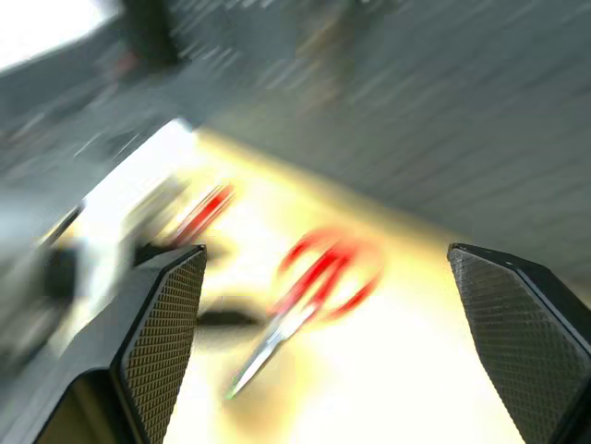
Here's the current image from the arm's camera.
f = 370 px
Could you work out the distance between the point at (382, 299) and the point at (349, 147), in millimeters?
~147 millimeters.

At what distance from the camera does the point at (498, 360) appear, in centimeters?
~8.1 centimeters.

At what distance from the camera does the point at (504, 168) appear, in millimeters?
~263 millimeters.

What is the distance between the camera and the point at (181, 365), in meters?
~0.085 meters.

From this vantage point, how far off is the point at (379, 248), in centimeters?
~36.9 centimeters.

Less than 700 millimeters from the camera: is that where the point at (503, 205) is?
Yes.

